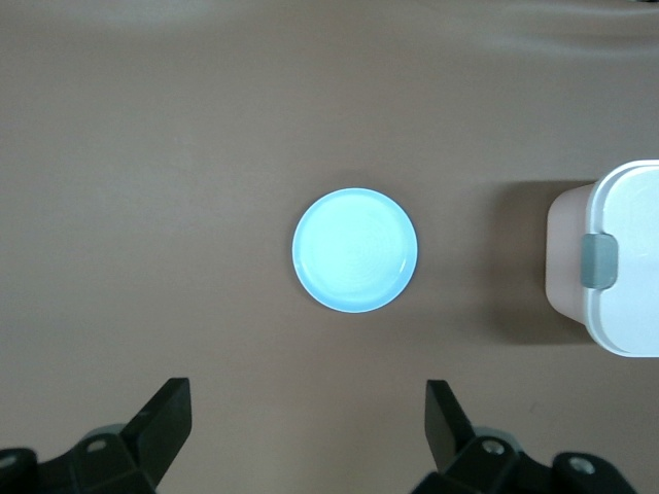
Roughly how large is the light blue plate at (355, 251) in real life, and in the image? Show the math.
Physical span: about 18.7 cm
Opposite edges: (292, 250), (417, 250)
Span in the image = 417 - 292 = 125 px
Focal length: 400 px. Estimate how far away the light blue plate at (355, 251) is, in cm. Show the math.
Distance from the camera = focal length * physical span / span in the image = 400 * 18.7 / 125 = 59.8 cm
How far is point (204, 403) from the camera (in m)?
0.62
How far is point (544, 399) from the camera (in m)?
0.64
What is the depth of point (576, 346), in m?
0.64
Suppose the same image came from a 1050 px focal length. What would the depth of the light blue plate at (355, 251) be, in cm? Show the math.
Distance from the camera = focal length * physical span / span in the image = 1050 * 18.7 / 125 = 157.1 cm
